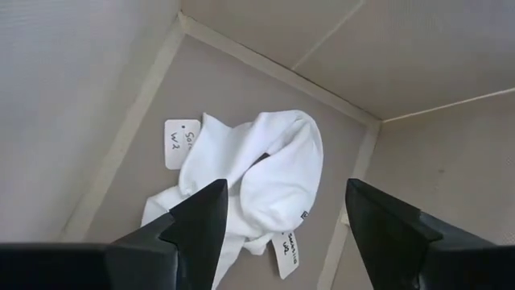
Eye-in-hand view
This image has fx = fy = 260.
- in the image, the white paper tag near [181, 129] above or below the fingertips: above
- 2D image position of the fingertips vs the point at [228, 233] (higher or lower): higher
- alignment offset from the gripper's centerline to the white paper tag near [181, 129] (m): 0.092 left / 0.022 down
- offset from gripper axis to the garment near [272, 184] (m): 0.001 right / 0.076 down
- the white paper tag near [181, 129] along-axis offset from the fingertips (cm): 16.0
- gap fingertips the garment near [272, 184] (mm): 161
